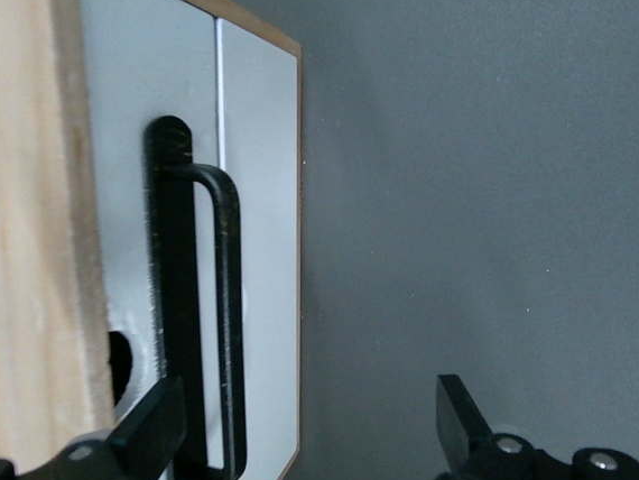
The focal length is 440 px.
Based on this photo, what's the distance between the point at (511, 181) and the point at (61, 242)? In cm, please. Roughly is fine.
Approximately 27 cm.
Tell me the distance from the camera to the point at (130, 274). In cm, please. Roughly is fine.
Depth: 18 cm.
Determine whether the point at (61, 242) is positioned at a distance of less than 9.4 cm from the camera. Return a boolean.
False
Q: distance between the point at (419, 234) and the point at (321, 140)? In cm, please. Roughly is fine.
About 10 cm.
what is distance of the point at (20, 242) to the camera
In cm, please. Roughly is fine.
I'd estimate 16 cm.
